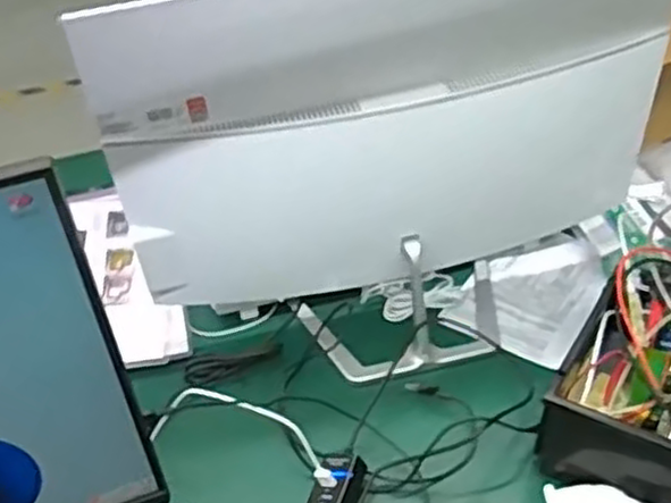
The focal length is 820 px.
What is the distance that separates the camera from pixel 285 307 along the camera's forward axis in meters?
0.970

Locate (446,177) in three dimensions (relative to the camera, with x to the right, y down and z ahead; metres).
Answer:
(0.122, -0.079, 0.928)

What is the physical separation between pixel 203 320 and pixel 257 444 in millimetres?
230

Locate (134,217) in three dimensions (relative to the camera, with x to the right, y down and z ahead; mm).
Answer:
(-197, -32, 808)

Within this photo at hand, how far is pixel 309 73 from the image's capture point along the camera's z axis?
763mm

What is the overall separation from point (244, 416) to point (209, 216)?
0.684ft

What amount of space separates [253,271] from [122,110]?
25.3cm

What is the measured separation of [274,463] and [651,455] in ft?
1.165

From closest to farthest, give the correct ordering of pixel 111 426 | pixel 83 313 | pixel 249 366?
pixel 83 313 → pixel 111 426 → pixel 249 366

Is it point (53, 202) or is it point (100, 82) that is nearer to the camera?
point (53, 202)

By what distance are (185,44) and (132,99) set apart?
0.216 ft

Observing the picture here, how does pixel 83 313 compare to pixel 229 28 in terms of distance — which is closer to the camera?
pixel 83 313

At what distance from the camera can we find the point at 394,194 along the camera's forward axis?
926 millimetres

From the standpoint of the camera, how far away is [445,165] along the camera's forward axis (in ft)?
3.015

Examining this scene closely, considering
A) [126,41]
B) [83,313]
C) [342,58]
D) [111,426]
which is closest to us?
[83,313]

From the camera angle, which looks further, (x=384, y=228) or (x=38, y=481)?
(x=384, y=228)

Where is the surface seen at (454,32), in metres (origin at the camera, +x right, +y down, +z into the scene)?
(0.110, -0.201, 0.798)

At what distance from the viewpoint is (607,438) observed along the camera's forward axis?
76.0 cm

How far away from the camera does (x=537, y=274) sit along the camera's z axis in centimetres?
101.9

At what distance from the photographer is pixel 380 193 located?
3.029ft

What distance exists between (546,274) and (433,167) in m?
0.219

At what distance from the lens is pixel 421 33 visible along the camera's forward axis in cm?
78.7

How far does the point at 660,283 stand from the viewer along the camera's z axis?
86.1 centimetres
